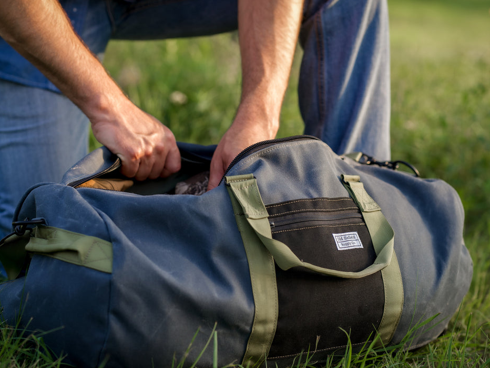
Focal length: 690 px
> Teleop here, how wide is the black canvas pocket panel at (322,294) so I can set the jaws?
About 131 mm across.
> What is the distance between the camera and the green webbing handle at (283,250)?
Its depth is about 816 mm.
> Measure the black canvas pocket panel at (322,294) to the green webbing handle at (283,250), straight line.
About 81 mm.
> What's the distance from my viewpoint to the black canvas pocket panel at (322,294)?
I'd estimate 846 mm.
